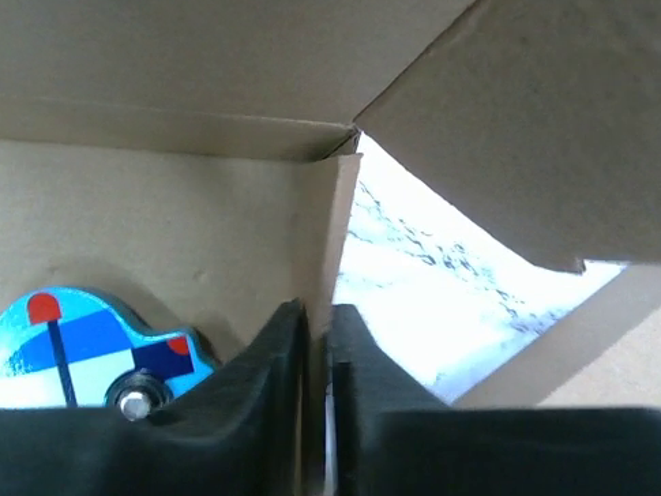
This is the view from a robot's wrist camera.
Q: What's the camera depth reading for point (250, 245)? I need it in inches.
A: Its depth is about 6.4 in.
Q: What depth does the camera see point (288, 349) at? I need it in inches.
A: Around 4.2 in.
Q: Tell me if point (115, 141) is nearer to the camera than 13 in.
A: yes
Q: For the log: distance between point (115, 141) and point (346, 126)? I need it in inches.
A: Estimated: 2.7 in.
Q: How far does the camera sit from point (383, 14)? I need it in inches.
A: Depth: 2.7 in.
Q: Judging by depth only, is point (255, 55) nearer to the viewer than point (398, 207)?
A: yes
